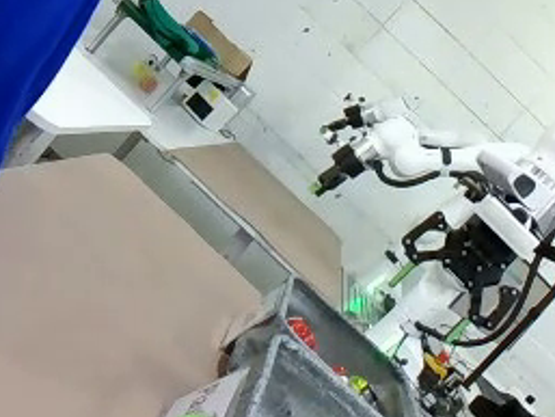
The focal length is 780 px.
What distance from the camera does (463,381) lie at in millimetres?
2442

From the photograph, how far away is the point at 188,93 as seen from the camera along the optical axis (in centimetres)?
267.7

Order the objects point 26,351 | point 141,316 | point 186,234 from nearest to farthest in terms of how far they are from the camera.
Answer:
point 26,351
point 141,316
point 186,234

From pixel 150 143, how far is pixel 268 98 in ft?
5.807

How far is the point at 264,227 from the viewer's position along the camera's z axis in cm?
209.3

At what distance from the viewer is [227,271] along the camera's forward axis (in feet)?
3.779

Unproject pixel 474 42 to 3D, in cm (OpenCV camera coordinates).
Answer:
(93.1, -79.1, 359.0)

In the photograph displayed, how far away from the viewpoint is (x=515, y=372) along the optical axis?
3720mm

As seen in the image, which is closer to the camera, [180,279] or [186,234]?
[180,279]

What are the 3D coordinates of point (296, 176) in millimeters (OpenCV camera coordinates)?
(91, -152, 3685)

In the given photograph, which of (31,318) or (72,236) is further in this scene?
(72,236)

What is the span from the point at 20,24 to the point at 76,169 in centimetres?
46.9

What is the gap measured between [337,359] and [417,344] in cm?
116.5

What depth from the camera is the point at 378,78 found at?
3631 mm

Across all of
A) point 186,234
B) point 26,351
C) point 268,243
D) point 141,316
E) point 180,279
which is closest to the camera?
point 26,351

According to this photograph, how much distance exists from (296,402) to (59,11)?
419 mm

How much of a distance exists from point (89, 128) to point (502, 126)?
2742 mm

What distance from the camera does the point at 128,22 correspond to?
7.626 feet

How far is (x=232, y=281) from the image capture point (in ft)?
3.686

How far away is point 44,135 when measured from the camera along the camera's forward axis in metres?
1.135

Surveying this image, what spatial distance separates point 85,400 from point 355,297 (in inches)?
86.02

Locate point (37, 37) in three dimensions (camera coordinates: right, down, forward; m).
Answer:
(-0.182, -0.129, 0.565)
